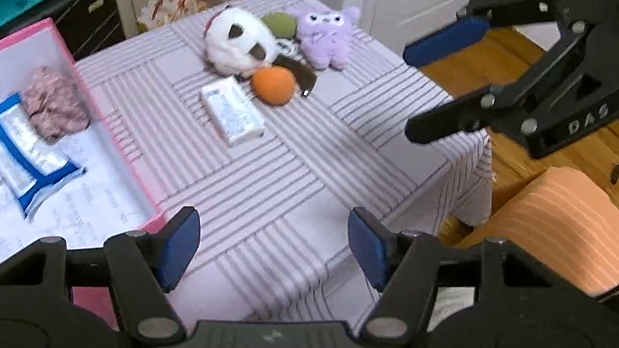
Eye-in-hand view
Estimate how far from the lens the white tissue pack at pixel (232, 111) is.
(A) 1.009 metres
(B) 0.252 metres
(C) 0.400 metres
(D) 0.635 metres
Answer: (C) 0.400 metres
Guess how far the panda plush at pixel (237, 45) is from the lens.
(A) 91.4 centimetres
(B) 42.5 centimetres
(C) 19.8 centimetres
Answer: (B) 42.5 centimetres
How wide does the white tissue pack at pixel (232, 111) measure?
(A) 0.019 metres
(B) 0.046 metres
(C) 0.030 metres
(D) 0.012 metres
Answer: (B) 0.046 metres
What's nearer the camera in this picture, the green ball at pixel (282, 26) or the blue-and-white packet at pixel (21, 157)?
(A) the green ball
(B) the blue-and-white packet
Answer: (B) the blue-and-white packet
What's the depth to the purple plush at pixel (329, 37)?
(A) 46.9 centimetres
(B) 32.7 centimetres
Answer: (A) 46.9 centimetres
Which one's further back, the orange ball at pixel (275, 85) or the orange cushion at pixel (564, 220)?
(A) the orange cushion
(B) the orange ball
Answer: (A) the orange cushion
